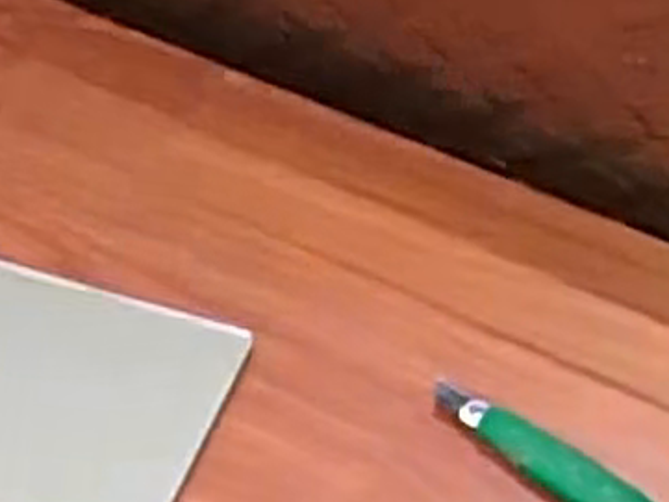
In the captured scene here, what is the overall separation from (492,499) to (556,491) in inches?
1.80

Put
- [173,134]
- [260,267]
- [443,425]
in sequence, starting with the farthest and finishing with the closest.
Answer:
[173,134] > [260,267] > [443,425]

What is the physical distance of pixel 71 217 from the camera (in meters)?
1.161

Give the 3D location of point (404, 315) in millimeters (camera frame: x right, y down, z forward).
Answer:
(55, 50, 1045)

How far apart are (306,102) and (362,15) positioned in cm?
10.0

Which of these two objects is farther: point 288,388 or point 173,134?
point 173,134

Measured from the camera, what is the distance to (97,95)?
1.243 metres

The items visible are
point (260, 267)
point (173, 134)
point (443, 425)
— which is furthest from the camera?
point (173, 134)

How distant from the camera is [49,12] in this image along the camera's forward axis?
4.432 feet

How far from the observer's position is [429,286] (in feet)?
3.505

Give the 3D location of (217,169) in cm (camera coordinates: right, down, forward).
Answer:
(-10.0, -7.0, 117.2)

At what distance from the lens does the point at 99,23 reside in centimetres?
132.9

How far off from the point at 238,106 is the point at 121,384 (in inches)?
11.81

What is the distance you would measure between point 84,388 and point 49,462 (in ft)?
0.213

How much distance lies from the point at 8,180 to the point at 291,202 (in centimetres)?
25.3

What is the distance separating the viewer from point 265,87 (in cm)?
121.6

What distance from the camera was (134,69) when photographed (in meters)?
1.260

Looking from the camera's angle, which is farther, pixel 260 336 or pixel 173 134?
pixel 173 134

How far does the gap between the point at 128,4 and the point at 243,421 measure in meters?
0.529

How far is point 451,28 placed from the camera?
1108 millimetres

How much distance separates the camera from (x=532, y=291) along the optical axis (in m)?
1.055

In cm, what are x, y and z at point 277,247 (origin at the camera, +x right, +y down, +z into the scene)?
(-4.6, -0.3, 109.9)
